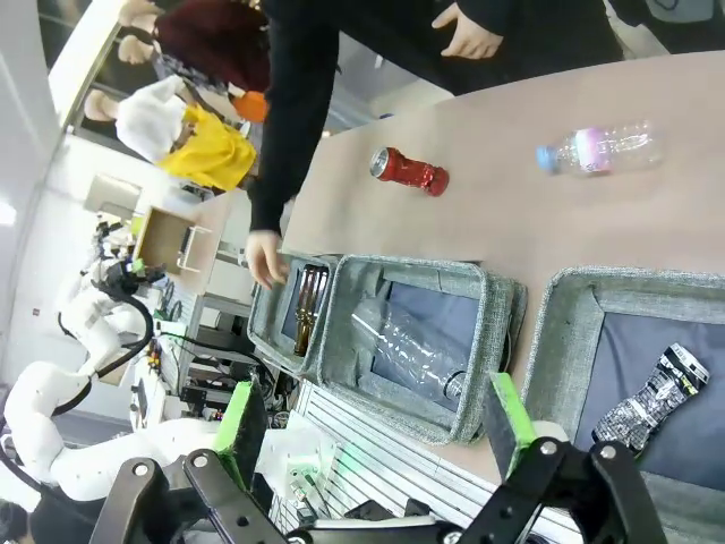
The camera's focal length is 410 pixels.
The point at (x=674, y=393) appears at a camera distance of 29.3 centimetres.
Looking through the camera, the point at (x=148, y=223) is about 226.9 centimetres away.
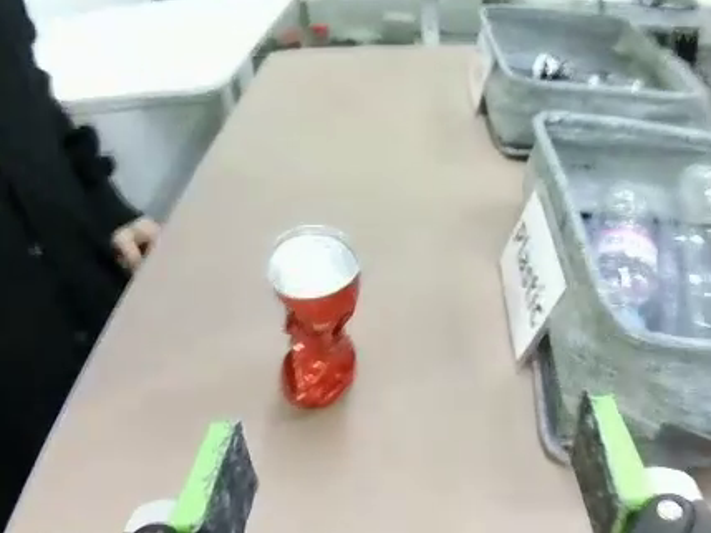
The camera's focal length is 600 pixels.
The point at (x=695, y=4) appears at a camera distance of 152.7 centimetres.
Looking through the camera, the point at (x=312, y=27) is about 284.8 centimetres away.
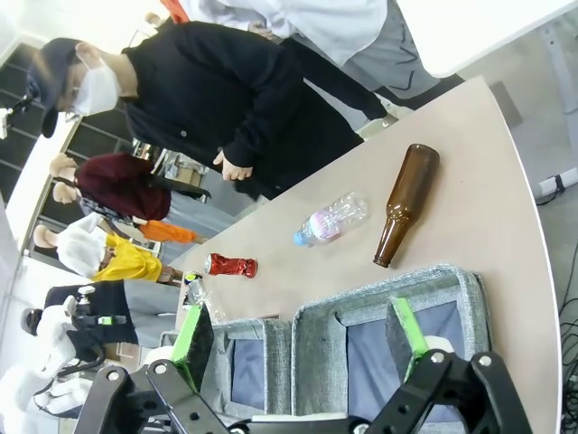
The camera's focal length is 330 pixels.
The point at (x=164, y=206) appears at a camera distance of 211.6 centimetres.
Looking through the camera, the point at (x=206, y=216) is about 230.6 centimetres away.
